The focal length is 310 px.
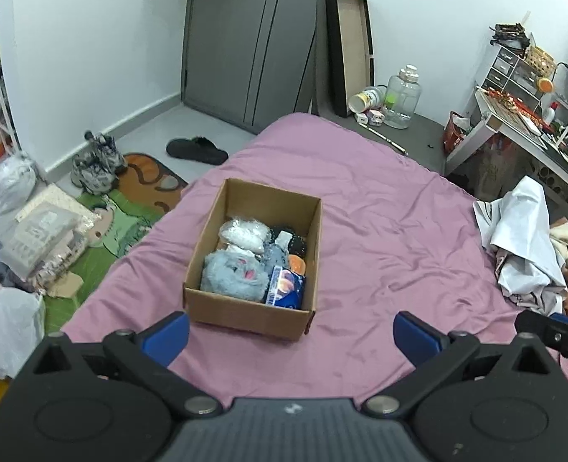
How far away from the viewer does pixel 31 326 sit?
60.7 cm

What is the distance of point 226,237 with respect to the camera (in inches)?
18.05

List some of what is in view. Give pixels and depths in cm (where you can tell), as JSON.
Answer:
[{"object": "desk", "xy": [546, 136], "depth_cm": 70.8}, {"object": "water jug", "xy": [401, 97]}, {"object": "cardboard box", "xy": [249, 316], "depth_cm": 35.8}, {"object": "pink bed sheet", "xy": [379, 245], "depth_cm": 55.6}, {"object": "blue packet", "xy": [286, 287], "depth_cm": 39.8}, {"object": "mat", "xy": [128, 211], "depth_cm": 107.0}]

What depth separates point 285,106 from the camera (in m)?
1.42

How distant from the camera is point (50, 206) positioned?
0.95m

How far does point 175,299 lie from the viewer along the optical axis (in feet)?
1.36

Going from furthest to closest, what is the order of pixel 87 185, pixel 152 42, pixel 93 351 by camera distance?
1. pixel 152 42
2. pixel 87 185
3. pixel 93 351

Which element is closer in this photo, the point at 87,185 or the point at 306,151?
the point at 306,151

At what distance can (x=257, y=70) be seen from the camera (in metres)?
1.35

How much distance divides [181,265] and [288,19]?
1.19 meters

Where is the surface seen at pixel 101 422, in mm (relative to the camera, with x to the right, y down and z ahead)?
(-38, 39, 47)

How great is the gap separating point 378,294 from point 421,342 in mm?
394

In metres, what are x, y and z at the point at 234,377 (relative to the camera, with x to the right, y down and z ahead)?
(-0.065, 0.189, 0.369)

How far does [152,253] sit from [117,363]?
1.320ft

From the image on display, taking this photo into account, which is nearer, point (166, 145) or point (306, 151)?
point (306, 151)

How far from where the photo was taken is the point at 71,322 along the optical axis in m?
0.36

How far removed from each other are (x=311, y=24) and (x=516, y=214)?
3.503 feet

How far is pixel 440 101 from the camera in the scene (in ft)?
3.47
